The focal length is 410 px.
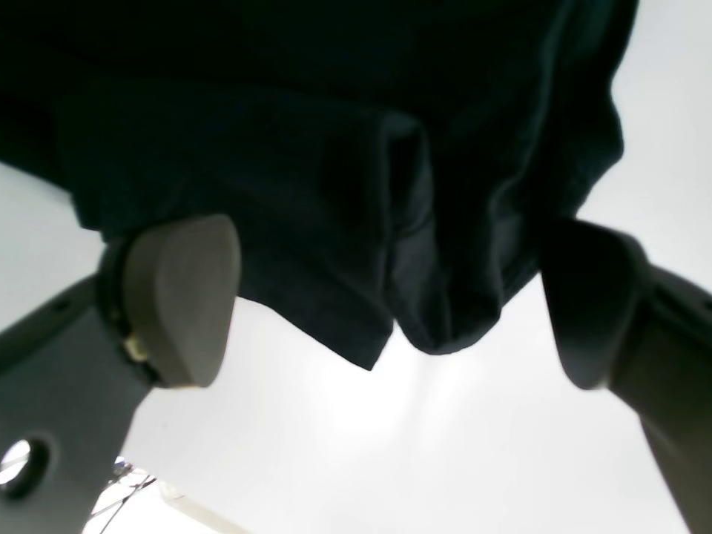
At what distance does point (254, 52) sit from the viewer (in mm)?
164

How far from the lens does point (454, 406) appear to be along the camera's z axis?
0.217m

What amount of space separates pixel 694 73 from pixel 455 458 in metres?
0.220

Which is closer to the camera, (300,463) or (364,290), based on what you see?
(364,290)

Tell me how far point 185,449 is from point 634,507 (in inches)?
10.28

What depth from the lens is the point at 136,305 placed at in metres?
0.070

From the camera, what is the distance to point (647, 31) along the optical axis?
171 millimetres

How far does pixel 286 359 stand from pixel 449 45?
180mm

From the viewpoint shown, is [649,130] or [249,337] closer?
[649,130]

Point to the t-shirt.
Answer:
[429,297]

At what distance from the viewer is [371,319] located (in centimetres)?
18.2

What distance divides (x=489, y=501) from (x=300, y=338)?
138mm

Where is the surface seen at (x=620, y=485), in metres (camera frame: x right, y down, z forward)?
(0.136, 0.112, 0.198)

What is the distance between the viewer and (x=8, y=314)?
0.291m

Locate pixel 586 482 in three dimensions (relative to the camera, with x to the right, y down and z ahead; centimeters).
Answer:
(12.0, 11.2, 20.3)

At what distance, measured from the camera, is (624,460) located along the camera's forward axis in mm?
196

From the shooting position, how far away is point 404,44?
15.3cm

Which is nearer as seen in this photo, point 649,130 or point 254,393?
point 649,130
